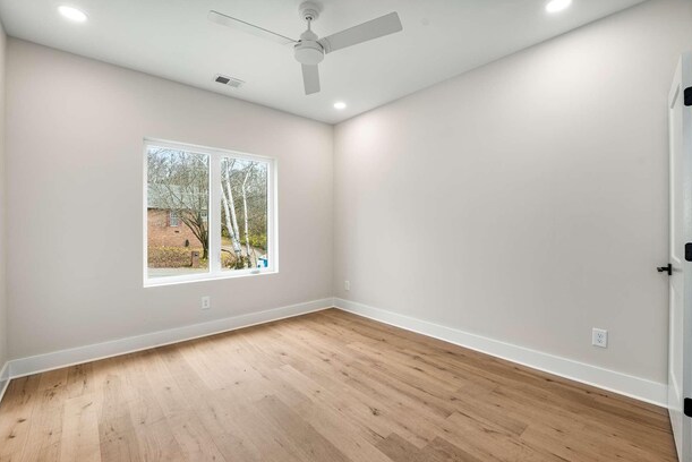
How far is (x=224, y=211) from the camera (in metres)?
3.79

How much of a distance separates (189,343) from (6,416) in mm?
1354

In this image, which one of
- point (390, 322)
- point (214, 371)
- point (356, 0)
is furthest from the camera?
point (390, 322)

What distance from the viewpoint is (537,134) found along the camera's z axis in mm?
2652

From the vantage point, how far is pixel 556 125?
2.55 m

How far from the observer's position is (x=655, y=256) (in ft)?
6.99

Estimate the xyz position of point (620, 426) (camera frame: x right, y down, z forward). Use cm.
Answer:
(162, 116, 188)

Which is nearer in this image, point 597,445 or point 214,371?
point 597,445

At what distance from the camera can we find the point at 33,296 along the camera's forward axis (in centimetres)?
255

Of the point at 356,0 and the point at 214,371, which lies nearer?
the point at 356,0

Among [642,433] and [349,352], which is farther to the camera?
[349,352]

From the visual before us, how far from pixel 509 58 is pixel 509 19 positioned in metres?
0.55

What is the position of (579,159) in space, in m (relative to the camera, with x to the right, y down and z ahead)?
(1.77, -0.55, 2.43)

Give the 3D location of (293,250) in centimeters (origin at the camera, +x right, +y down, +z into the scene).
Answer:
(-70, 27, 424)

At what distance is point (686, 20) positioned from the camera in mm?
2016

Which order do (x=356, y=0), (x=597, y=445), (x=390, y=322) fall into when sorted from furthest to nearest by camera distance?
(x=390, y=322) → (x=356, y=0) → (x=597, y=445)

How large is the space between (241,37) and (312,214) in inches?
92.4

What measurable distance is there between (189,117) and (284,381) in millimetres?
2799

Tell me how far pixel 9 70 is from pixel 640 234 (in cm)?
482

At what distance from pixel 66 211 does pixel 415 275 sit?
3.37 metres

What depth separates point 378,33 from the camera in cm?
198

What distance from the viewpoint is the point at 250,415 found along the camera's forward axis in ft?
6.59

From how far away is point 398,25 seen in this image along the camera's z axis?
188 centimetres
